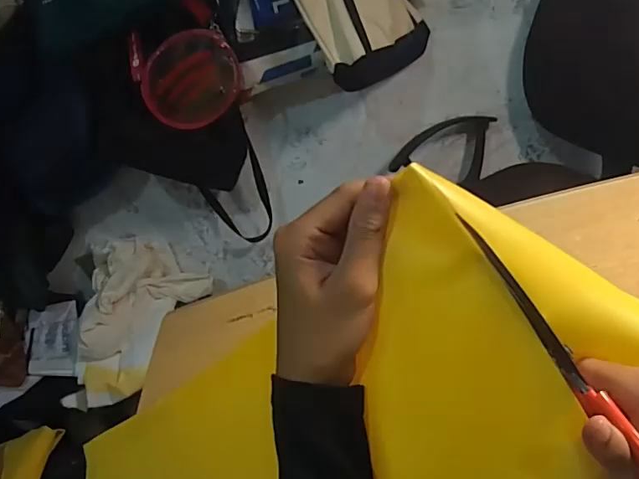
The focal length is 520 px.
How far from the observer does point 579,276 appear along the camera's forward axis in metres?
0.285

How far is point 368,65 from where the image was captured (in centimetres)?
104.5

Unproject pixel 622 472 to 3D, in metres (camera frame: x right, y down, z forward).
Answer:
(0.151, 0.115, 0.207)

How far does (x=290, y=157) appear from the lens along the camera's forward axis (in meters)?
1.384

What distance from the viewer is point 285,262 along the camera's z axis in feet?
0.893

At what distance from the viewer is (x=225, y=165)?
130.6 centimetres

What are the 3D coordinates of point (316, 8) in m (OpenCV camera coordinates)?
(-0.027, -0.460, 0.956)

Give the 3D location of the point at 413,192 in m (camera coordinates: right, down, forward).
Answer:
(0.047, -0.024, 0.258)

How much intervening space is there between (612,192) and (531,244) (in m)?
0.451

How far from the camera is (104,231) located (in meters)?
1.502

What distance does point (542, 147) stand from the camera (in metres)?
1.320

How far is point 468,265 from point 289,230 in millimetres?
94

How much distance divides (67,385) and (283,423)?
146.3cm

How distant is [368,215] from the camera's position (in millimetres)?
259

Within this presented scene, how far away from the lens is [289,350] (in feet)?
0.896
